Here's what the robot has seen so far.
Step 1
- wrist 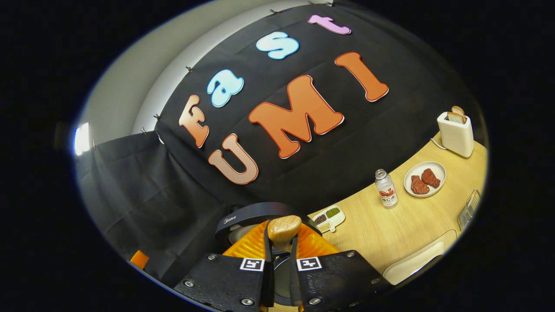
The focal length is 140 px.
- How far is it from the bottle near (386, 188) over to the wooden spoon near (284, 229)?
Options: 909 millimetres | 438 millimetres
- 438 millimetres
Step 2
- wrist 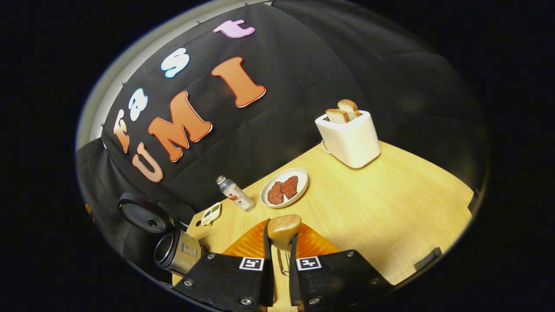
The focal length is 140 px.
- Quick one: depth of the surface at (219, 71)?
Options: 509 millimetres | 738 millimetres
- 509 millimetres
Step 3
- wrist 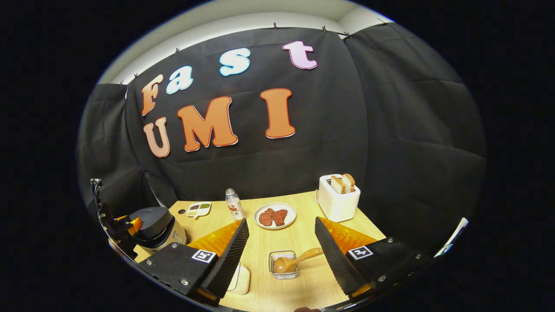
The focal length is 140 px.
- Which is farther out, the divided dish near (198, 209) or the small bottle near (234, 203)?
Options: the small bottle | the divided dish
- the divided dish
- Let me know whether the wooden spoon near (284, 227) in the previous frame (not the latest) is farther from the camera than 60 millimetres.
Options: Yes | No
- Yes
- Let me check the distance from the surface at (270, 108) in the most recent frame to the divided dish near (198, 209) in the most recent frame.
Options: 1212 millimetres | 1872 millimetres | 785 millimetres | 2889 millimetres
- 785 millimetres
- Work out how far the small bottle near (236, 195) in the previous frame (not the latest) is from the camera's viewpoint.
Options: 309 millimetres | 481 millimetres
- 481 millimetres
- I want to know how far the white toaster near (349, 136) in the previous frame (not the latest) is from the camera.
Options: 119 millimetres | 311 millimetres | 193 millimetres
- 311 millimetres
